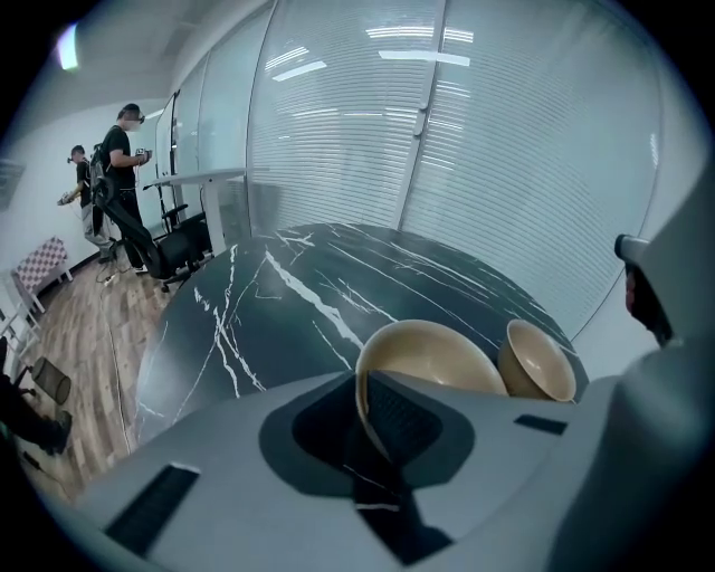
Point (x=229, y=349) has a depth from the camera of 13.3 cm.
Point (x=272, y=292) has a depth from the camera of 21.2 cm.
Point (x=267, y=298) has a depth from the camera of 20.0 cm.
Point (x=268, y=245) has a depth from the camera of 32.7 cm.
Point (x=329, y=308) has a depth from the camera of 20.7 cm.
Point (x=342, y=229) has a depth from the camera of 48.5 cm.
